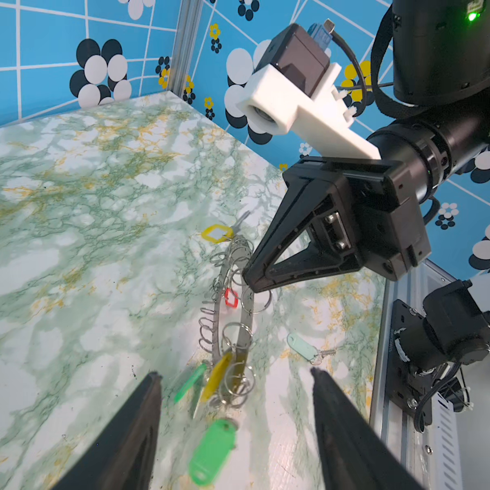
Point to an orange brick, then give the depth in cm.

This image doesn't seem to have an orange brick in it.

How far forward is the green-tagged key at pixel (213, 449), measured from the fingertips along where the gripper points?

The green-tagged key at pixel (213, 449): 9.4 cm.

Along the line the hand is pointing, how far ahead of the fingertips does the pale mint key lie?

Still 22.1 cm.

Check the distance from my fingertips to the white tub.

I can't spot any white tub.

